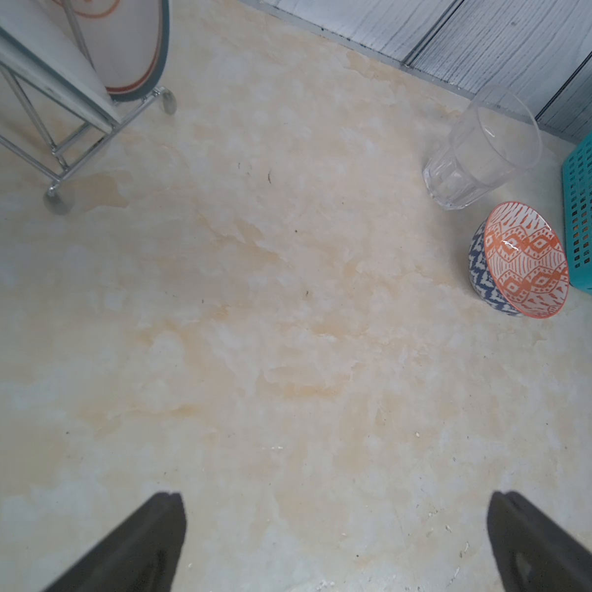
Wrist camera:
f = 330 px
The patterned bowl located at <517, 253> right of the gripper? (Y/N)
Y

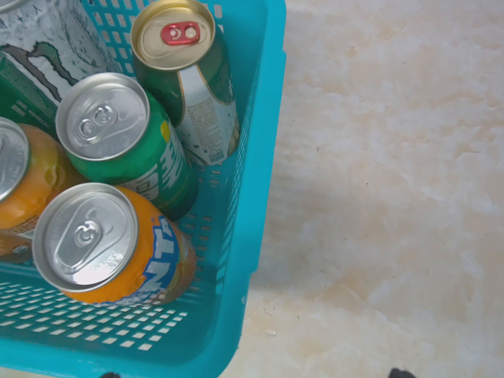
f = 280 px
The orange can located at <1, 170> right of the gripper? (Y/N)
N

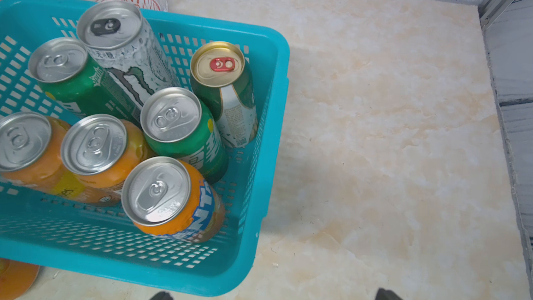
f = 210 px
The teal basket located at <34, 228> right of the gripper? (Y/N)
N

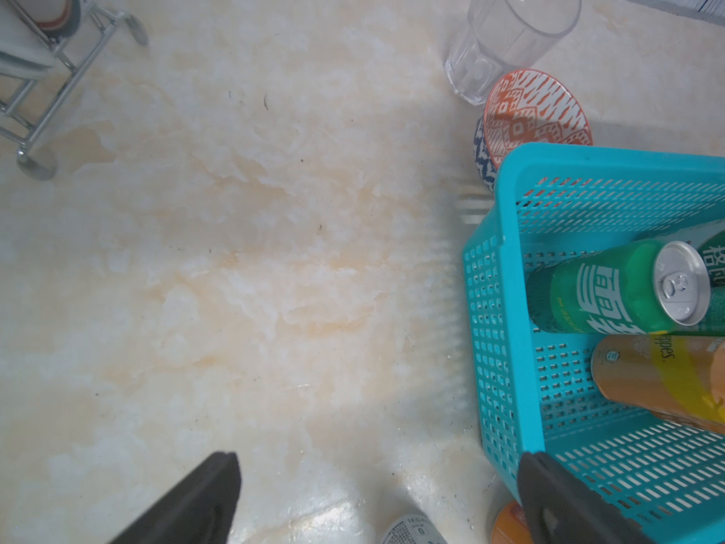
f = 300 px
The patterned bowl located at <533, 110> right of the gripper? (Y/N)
Y

